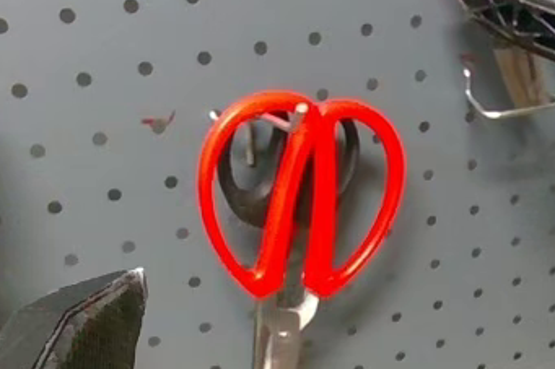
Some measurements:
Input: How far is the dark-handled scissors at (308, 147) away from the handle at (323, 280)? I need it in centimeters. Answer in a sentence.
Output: The segment joining the dark-handled scissors at (308, 147) and the handle at (323, 280) has a length of 5.8 centimetres.
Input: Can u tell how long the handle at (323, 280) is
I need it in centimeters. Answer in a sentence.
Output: The actual length of the handle at (323, 280) is close to 7.5 centimetres.
